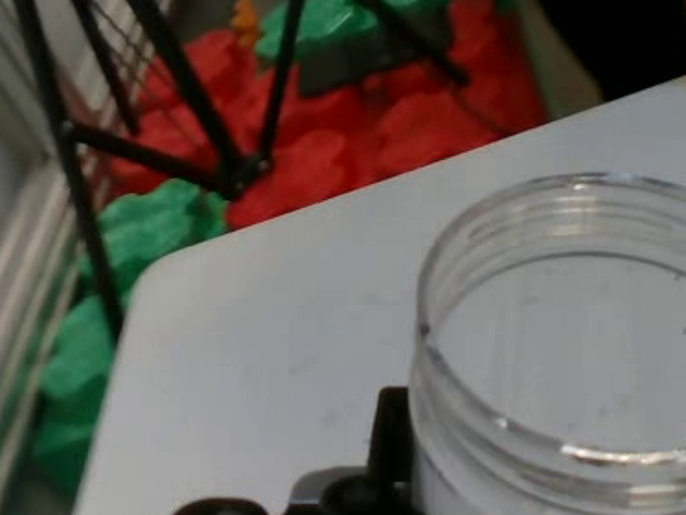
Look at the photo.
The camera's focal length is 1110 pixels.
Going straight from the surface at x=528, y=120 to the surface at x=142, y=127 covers 43 cm.
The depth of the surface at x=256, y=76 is 120 cm.
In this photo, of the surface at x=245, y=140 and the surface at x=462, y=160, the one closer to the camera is the surface at x=462, y=160.
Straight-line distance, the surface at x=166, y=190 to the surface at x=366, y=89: 21 cm.
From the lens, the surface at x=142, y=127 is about 118 cm away.
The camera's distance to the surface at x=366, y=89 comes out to 107 cm.
